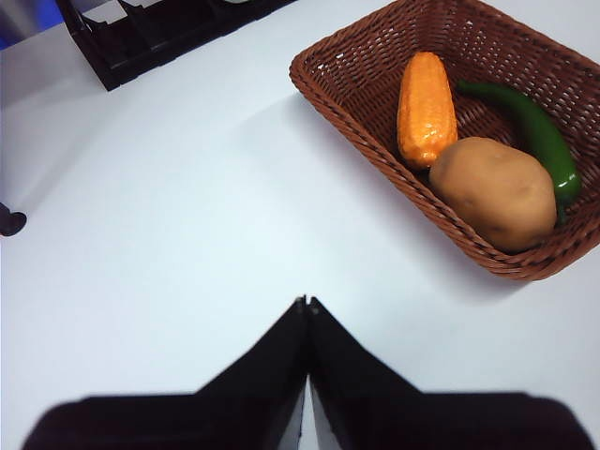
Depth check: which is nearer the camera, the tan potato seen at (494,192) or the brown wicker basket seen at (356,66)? the tan potato
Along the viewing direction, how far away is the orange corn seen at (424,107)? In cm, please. about 35.6 cm
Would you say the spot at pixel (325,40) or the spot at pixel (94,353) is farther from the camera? the spot at pixel (325,40)
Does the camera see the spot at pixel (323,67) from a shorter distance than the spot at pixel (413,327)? no
